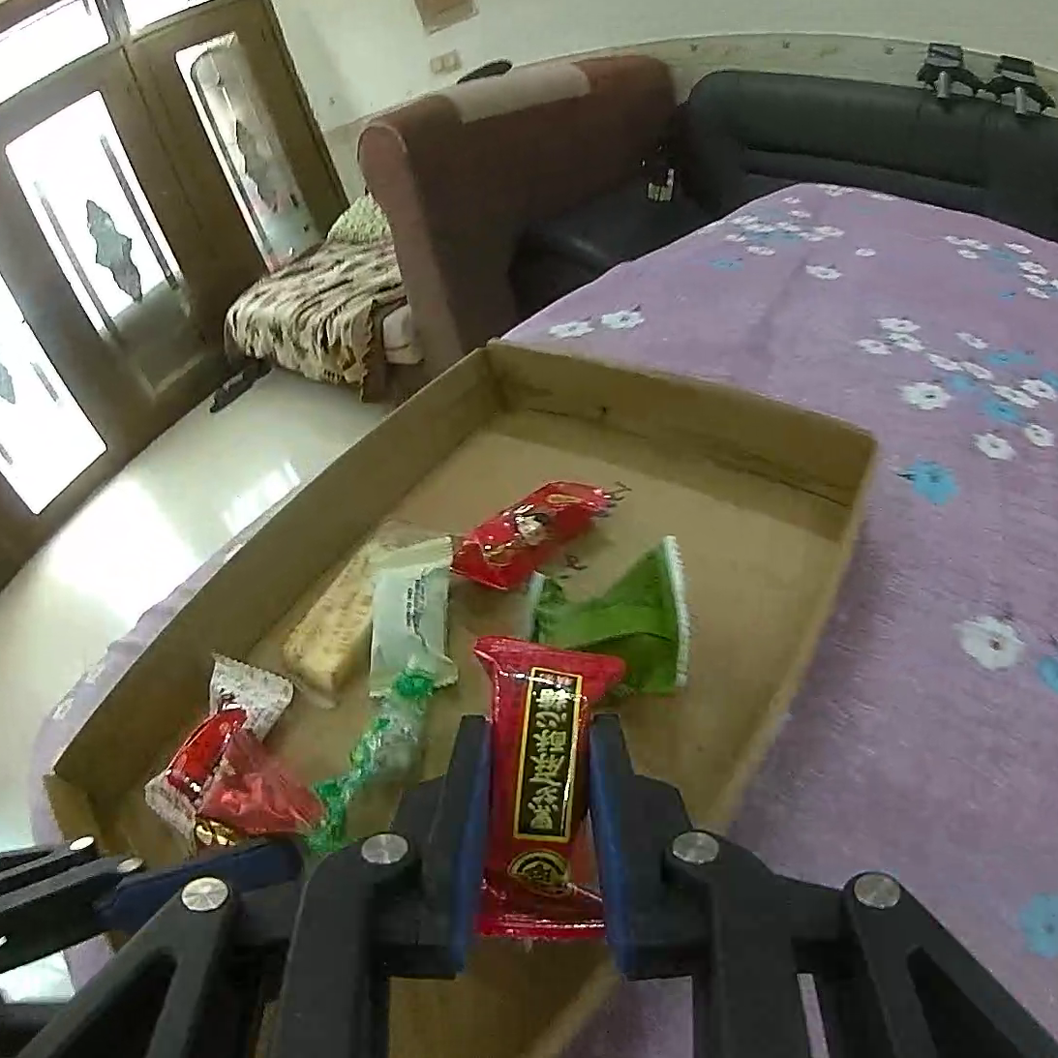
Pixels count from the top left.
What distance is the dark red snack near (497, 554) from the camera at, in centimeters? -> 21.9 centimeters
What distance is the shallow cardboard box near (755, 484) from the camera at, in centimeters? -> 24.0 centimeters
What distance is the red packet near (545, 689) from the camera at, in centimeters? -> 12.4 centimeters
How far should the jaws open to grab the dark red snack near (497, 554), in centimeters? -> 2.3 centimeters
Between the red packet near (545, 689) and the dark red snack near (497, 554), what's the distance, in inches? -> 4.0 inches
